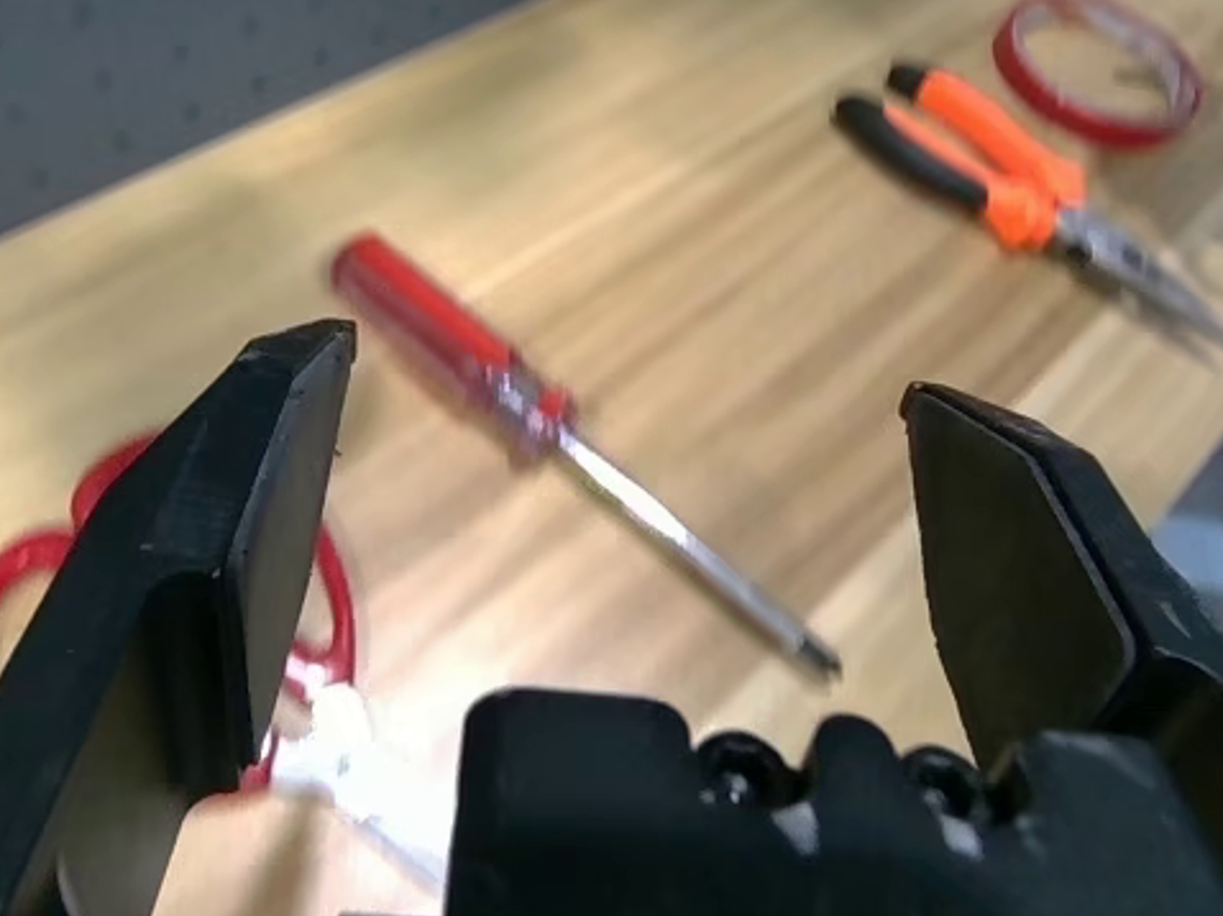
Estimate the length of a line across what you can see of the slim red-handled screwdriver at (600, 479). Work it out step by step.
Physical span ≈ 16.4 cm
Edges: (349, 247), (794, 658)
Span in the image = √((794 − 349)² + (658 − 247)²) = 606 px
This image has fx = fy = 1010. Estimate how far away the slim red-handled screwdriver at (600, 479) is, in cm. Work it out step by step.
Depth = focal length × physical span ÷ span in the image = 1010 × 16.4 ÷ 606 = 27.3 cm
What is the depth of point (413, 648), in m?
0.252
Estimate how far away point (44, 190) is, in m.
0.293
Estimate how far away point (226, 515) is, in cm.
8.5
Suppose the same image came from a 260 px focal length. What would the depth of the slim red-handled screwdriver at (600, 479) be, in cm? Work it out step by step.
Depth = focal length × physical span ÷ span in the image = 260 × 16.4 ÷ 606 = 7.0 cm
